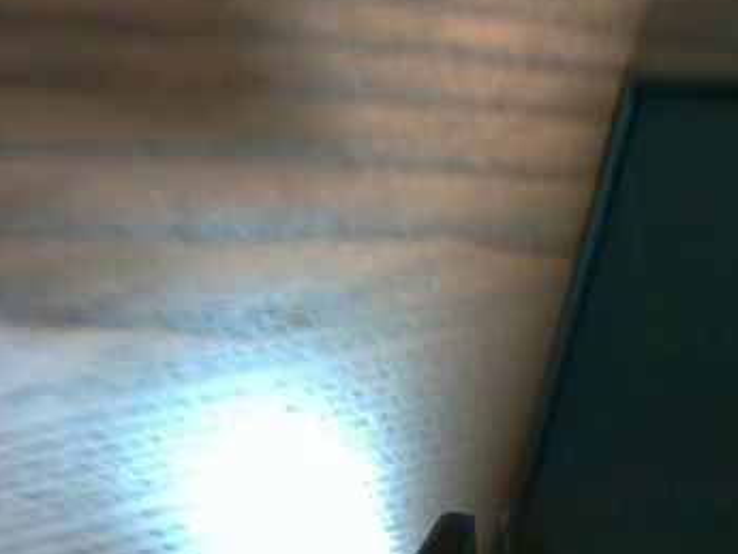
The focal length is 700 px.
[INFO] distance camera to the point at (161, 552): 6.2 inches
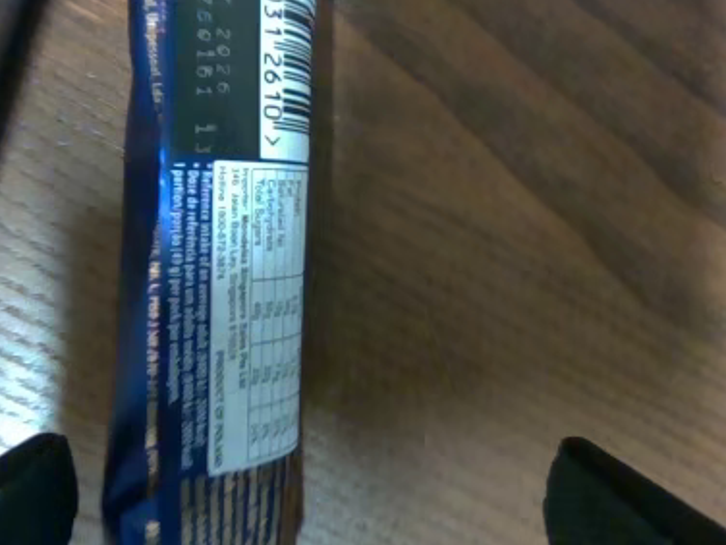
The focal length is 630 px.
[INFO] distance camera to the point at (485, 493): 4.7 inches
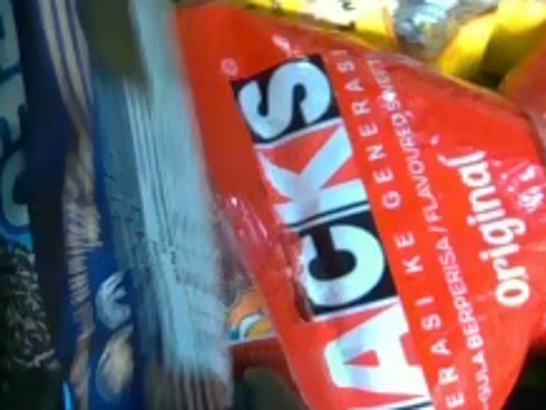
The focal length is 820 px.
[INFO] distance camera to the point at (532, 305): 6.5 inches
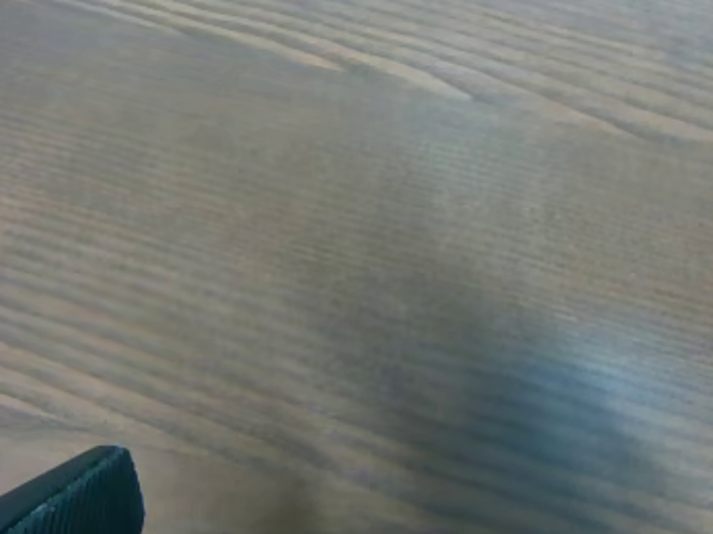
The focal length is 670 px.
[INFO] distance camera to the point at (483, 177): 10.7 inches
